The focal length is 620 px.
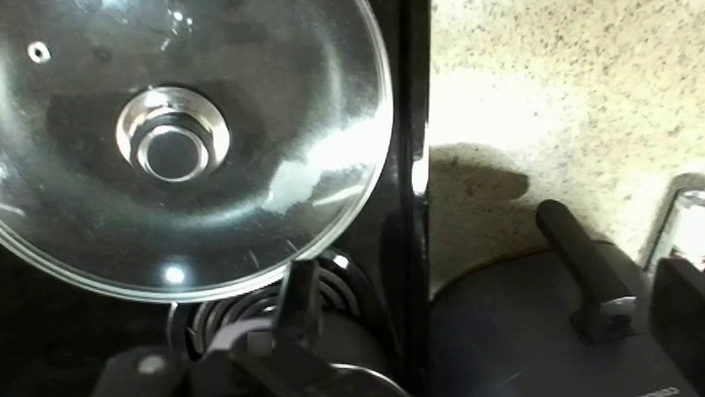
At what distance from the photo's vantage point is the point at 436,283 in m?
0.652

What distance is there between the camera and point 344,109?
41.8 cm

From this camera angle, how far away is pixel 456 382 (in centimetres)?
56.1

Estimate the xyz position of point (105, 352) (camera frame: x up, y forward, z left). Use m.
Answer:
(-0.136, 0.550, 0.218)

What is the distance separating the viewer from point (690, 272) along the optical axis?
0.144 metres

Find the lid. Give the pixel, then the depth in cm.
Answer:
(252,198), 43.8 cm

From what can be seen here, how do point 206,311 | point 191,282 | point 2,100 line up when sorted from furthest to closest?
1. point 206,311
2. point 191,282
3. point 2,100

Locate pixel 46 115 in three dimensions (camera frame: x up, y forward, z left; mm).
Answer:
(51, 390, 187)

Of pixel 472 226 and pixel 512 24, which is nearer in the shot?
pixel 512 24

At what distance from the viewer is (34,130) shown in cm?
38.8

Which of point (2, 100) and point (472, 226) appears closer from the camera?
point (2, 100)

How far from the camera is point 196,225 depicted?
0.437 meters

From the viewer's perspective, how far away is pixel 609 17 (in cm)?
55.4

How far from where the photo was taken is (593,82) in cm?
58.2

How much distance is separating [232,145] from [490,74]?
252mm

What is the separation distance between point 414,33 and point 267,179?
151 mm

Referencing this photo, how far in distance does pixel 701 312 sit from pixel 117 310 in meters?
0.491

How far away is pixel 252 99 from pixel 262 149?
0.035 m
